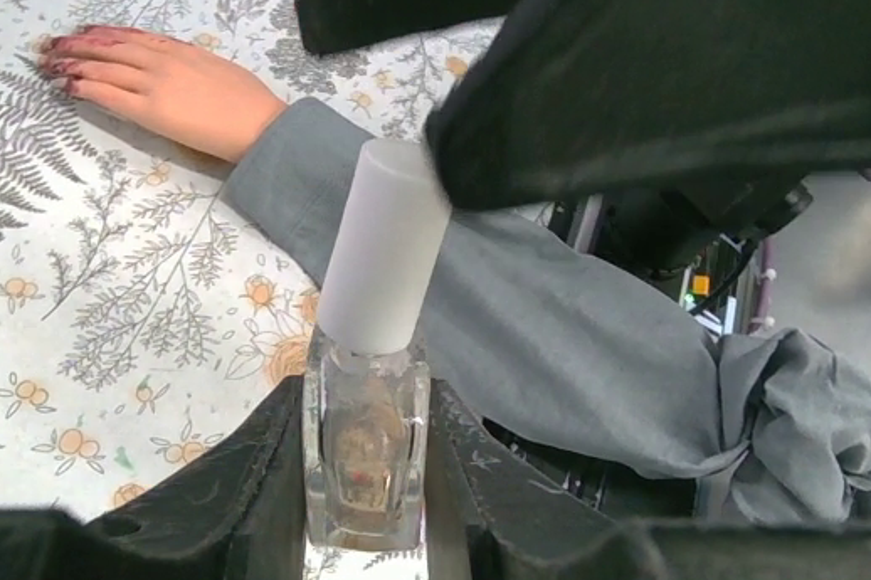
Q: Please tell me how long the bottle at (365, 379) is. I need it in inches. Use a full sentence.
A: Measured end to end, the bottle at (365, 379) is approximately 2.7in.
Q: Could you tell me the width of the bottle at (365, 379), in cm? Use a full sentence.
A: From the image, the width of the bottle at (365, 379) is estimated at 1.8cm.
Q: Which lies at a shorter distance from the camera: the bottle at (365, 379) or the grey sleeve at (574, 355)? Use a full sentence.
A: Between the bottle at (365, 379) and the grey sleeve at (574, 355), the lens is nearest to the bottle.
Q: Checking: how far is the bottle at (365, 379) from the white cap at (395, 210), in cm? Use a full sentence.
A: The white cap at (395, 210) lies at a distance from the bottle at (365, 379) of about 2.8cm.
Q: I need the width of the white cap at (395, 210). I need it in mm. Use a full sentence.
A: For the white cap at (395, 210), the width is 15mm.
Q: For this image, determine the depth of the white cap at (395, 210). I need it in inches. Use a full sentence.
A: The white cap at (395, 210) has a depth from the camera of 4.0in.
